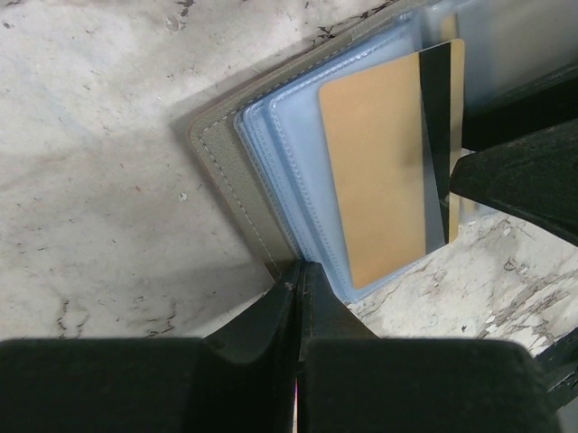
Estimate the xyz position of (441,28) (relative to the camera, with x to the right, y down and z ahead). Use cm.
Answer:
(5.1, -6.3, 12.6)

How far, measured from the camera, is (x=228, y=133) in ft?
0.386

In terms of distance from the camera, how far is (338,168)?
12.7 centimetres

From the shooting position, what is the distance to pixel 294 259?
0.145 m

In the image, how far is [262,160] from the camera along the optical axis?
0.394ft

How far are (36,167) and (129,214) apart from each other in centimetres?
2.6

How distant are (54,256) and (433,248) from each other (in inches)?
5.33

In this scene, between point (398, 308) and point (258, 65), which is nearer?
point (258, 65)

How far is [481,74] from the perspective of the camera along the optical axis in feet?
0.452

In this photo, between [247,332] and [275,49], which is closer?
[247,332]

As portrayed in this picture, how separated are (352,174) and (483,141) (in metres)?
0.054

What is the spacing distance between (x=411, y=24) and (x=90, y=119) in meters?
0.098

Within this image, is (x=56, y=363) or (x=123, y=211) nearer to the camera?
(x=56, y=363)

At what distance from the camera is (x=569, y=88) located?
0.389 ft

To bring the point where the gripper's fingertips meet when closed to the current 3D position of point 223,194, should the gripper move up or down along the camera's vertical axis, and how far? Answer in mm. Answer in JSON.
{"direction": "up", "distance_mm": 27}

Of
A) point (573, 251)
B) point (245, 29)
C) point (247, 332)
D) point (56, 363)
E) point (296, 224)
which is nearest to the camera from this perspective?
point (56, 363)

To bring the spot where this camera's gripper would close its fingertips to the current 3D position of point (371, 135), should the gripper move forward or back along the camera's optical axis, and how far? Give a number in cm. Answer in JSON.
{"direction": "back", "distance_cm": 2.2}

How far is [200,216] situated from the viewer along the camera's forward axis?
0.423ft

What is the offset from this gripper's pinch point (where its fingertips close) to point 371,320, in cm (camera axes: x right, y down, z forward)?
(3.5, 3.1, 4.0)

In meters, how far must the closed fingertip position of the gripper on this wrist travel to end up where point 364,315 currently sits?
0.055

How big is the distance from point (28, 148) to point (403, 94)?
0.106 meters

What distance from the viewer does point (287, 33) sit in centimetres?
11.6

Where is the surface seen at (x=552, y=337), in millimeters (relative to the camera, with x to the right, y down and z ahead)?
(216, 100, 301)

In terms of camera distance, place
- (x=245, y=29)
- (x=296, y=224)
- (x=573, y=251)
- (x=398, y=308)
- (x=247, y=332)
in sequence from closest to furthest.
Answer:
1. (x=247, y=332)
2. (x=245, y=29)
3. (x=296, y=224)
4. (x=398, y=308)
5. (x=573, y=251)

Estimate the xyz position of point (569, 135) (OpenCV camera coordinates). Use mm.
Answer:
(76, -22, 99)

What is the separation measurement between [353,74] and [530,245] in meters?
0.179

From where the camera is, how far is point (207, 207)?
12.9 centimetres
